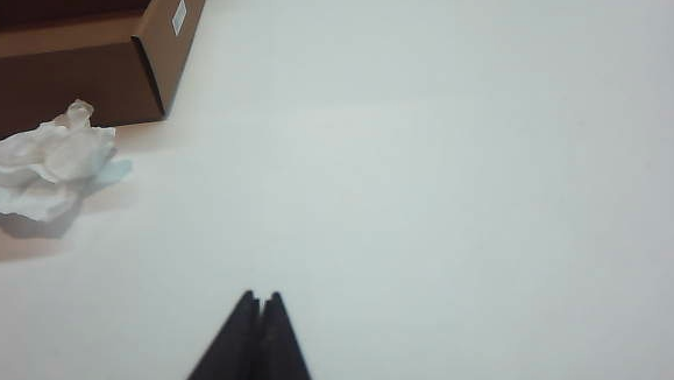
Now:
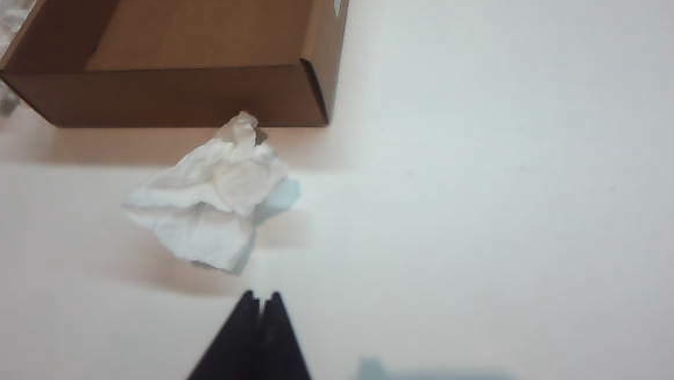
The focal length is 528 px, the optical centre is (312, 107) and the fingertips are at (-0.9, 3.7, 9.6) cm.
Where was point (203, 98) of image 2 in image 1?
[40, 93]
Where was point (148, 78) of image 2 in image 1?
out of view
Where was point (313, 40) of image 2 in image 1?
[145, 25]
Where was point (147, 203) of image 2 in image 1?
out of view
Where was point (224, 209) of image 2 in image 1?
[49, 179]
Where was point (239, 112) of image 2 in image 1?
[75, 100]
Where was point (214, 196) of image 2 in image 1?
[42, 170]
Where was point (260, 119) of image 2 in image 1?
[96, 107]
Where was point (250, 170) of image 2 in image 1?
[78, 140]
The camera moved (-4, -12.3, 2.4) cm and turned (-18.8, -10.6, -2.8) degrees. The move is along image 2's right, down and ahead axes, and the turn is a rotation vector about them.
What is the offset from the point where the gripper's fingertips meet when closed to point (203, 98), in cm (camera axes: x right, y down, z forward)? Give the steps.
Same point in image 1: (40, 93)
Lens distortion: small
With the camera's turn undone = (40, 93) rotated by (18.8, 10.6, 2.8) degrees = (146, -92)
Parallax in y = -92 - 98 = -190 px
Pixels from centre = -92 - 107 = -199 px
Depth = (focal length * move down - pixels from centre * move ahead) / parallax = (528 * (-12.3) - (-199) * 2.4) / (-190) = (-6494.4 - (-477.6)) / (-190) = -6016.8 / (-190) = 31.7 cm
Right of the camera = (x - centre x) * depth / focal length = (203 - 312) * 31.7 / 528 = -6.5 cm
Down from the camera = (y - centre y) * depth / focal length = (98 - 107) * 31.7 / 528 = -0.5 cm
From the fingertips = (right, down, depth) - fingertips = (-6.5, -0.5, 31.7) - (-0.9, 3.7, 9.6) = (-5.6, -4.2, 22.1) cm
Between the fingers? no
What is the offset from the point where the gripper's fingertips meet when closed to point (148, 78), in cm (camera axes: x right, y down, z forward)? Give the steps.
Same point in image 1: out of view, so can't triangulate
Depth by eye ≈ 30.8 cm
Right of the camera = (x - centre x) * depth / focal length = (148 - 312) * 30.8 / 528 = -9.6 cm
Down from the camera = (y - centre y) * depth / focal length = (78 - 107) * 30.8 / 528 = -1.7 cm
From the fingertips = (right, down, depth) - fingertips = (-9.6, -1.7, 30.8) - (-0.9, 3.7, 9.6) = (-8.7, -5.4, 21.2) cm
Between the fingers? no
